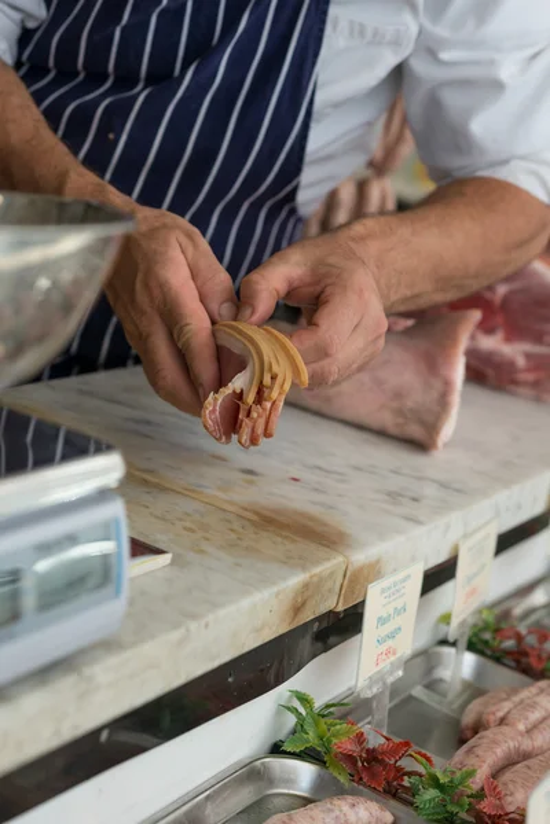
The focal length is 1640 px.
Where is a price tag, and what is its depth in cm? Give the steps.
Pixel: (389, 621)
Edges: (358, 690), (417, 563)
Size in pixels = √((417 − 358)² + (690 − 563)²) = 140 px
Real size ≈ 13.5 cm
Distance from the camera = focal length × real size ÷ size in pixels = 1640 × 13.5 ÷ 140 = 158.1 cm
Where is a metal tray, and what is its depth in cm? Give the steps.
Pixel: (431, 698)
Edges: (359, 723), (499, 665)
Size in pixels = √((499 − 359)² + (723 − 665)²) = 152 px
Real size ≈ 16.5 cm
Distance from the camera = focal length × real size ÷ size in pixels = 1640 × 16.5 ÷ 152 = 178.0 cm
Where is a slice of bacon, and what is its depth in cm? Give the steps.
Pixel: (253, 385)
Edges: (230, 442), (271, 330)
Size in pixels = √((271 − 230)² + (442 − 330)²) = 119 px
Real size ≈ 11.4 cm
Distance from the camera = focal length × real size ÷ size in pixels = 1640 × 11.4 ÷ 119 = 157.1 cm
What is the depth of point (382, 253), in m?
1.852
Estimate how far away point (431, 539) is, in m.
1.659
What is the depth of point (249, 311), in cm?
160.5
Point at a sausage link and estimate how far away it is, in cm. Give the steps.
Pixel: (491, 753)
Edges: (454, 768), (528, 738)
Size in pixels = √((528 − 454)² + (768 − 738)²) = 80 px
Real size ≈ 7.8 cm
Distance from the camera = focal length × real size ÷ size in pixels = 1640 × 7.8 ÷ 80 = 159.9 cm
